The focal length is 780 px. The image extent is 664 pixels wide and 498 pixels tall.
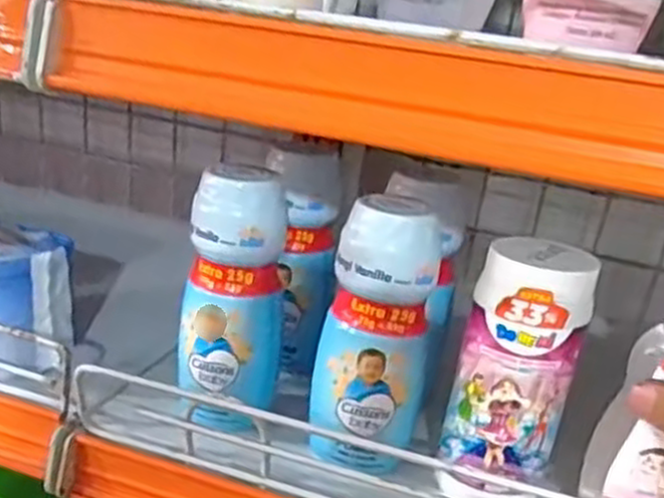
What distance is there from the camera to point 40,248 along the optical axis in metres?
0.416

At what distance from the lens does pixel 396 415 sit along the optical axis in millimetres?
361

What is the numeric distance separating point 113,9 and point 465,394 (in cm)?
21.8

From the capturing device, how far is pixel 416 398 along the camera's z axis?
370 mm

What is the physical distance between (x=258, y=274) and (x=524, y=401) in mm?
138

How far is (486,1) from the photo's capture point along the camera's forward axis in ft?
0.981

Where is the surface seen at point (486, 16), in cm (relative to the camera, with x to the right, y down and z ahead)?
(5.5, -8.1, 30.1)

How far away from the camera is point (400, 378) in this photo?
0.354 metres

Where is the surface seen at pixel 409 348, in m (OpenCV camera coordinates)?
(0.035, 0.047, 0.355)

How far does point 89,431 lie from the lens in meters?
0.378

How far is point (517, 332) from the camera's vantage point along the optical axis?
329 mm

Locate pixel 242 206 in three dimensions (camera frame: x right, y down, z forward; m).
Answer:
(-0.042, -0.017, 0.368)

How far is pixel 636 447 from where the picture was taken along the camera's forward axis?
1.076 feet

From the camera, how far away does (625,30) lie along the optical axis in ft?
0.913
